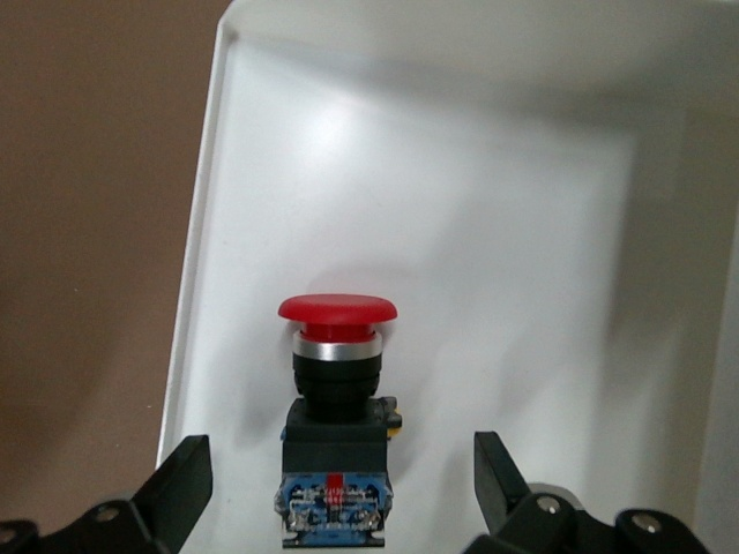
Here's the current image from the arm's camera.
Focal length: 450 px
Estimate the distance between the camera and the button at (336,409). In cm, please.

13.7 centimetres, roughly.

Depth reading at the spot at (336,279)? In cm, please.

Looks like 16.6 centimetres.

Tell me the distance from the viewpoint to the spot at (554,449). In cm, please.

Somewhere near 17.3 centimetres.

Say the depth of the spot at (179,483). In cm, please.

It's 12.4 centimetres away.

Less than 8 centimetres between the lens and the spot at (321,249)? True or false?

false

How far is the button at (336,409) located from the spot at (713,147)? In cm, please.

Approximately 17.2 centimetres.

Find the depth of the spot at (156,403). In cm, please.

31.2 centimetres from the camera.

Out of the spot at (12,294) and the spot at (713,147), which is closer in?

The spot at (713,147) is the nearer one.

